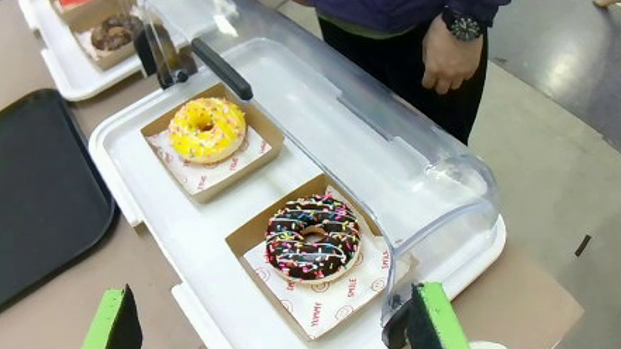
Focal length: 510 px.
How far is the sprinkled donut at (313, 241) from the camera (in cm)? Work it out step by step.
Actual size ~ 9.0 cm
Opposite edges: (266, 239), (359, 239)
Size in pixels = 359 - 266 = 93 px
Distance = focal length * actual size / size in pixels = 510 * 9.0 / 93 = 49.4 cm
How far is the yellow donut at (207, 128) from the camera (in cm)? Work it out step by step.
Actual size ~ 9.5 cm
Opposite edges: (169, 131), (245, 131)
Size in pixels = 245 - 169 = 76 px
Distance = focal length * actual size / size in pixels = 510 * 9.5 / 76 = 63.8 cm
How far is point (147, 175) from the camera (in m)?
0.609
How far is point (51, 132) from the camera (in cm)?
68.8
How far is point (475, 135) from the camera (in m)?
1.683
